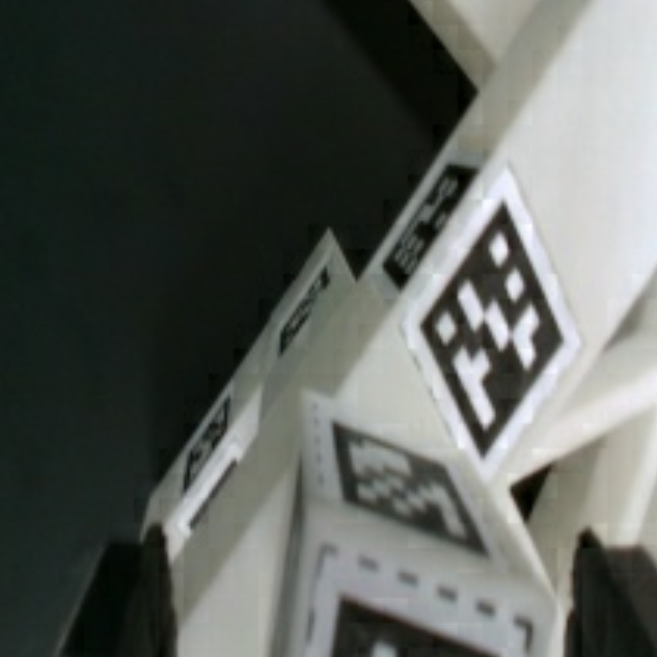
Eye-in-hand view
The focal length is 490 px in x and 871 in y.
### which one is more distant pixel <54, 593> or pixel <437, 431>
pixel <54, 593>

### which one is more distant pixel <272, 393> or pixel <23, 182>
pixel <23, 182>

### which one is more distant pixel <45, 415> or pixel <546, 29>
pixel <45, 415>

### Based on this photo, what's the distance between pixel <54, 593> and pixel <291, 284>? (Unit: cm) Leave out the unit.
11.6

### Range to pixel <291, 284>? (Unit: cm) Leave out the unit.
18.7

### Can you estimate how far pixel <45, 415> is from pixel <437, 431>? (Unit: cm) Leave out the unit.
15.7

